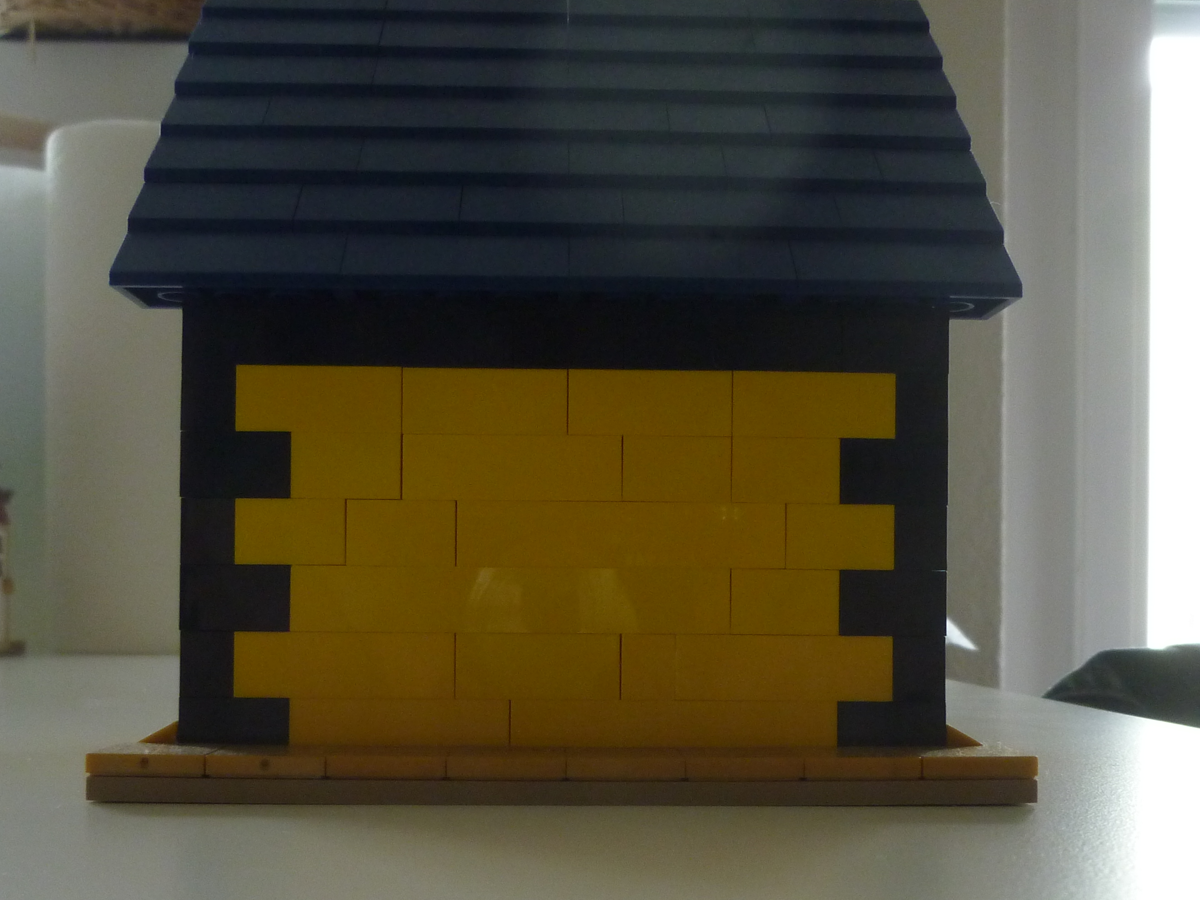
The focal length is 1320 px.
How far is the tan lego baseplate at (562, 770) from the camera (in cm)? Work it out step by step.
Endpoints: (84, 764), (1040, 770)
True size ≈ 17.5 cm
Apparent size = √((1040 − 84)² + (770 − 764)²) = 956 px
Distance = focal length × true size / apparent size = 1320 × 17.5 / 956 = 24.2 cm
